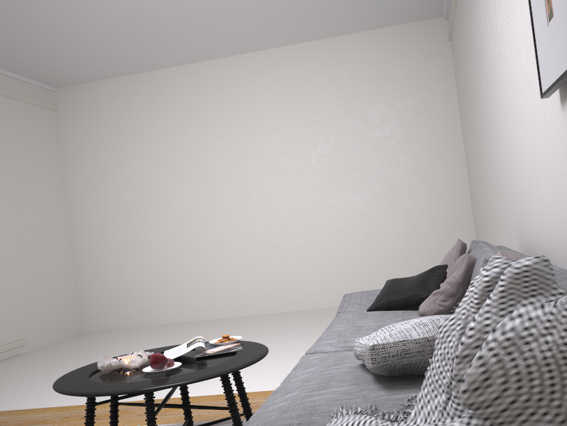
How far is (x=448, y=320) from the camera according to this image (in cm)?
157

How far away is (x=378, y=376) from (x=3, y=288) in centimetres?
581

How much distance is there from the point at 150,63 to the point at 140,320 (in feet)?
10.6

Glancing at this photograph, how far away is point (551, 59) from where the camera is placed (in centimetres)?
215

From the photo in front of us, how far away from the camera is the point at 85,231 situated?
814cm

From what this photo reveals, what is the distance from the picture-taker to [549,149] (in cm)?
266

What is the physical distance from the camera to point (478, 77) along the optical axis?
193 inches

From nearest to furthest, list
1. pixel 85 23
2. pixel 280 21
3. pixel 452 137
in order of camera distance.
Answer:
pixel 85 23, pixel 280 21, pixel 452 137

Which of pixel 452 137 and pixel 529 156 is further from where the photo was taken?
pixel 452 137

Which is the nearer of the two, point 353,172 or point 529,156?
point 529,156

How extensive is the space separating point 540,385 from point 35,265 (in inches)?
279

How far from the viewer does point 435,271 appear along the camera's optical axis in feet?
11.4

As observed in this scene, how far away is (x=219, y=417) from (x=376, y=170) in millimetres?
4509

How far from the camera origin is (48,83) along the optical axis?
7952mm

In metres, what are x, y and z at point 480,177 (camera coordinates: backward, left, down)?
(-5.72, -1.83, -0.33)

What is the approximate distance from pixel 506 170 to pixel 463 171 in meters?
3.17

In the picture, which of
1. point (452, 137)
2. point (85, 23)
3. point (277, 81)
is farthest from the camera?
point (277, 81)

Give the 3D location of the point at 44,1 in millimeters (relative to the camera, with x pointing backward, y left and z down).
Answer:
(-5448, 2070, -1832)

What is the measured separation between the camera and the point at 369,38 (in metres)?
7.34

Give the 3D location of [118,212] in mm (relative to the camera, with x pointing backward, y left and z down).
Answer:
(-8037, 2122, -3)

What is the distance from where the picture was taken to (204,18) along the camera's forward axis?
6314mm

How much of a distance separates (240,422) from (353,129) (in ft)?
17.2

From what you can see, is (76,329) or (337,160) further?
(76,329)
